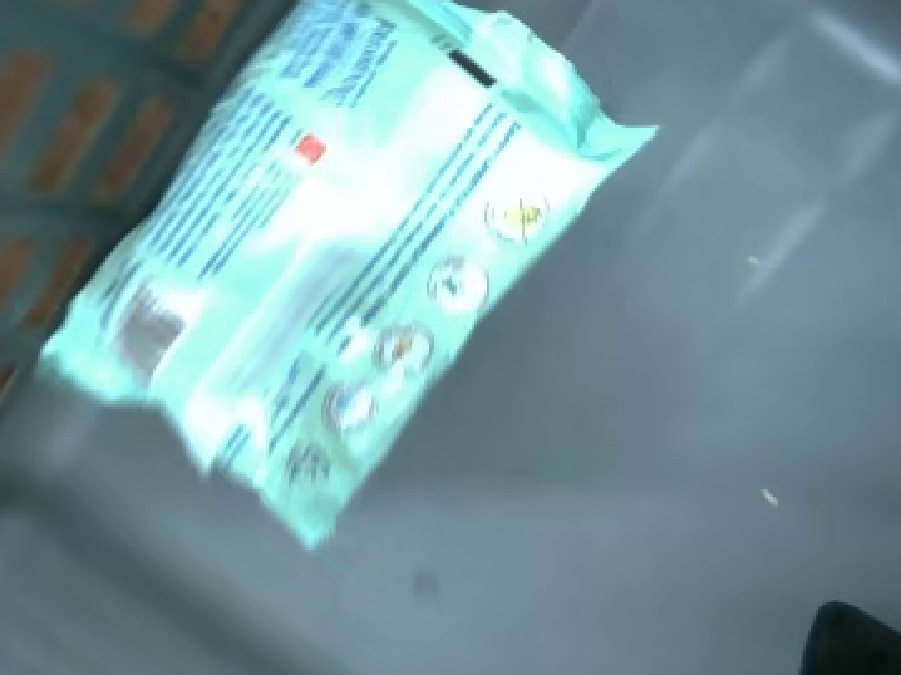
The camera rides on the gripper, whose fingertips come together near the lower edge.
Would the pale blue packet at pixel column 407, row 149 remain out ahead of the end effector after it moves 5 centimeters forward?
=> yes
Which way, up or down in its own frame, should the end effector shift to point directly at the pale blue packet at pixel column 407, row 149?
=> up
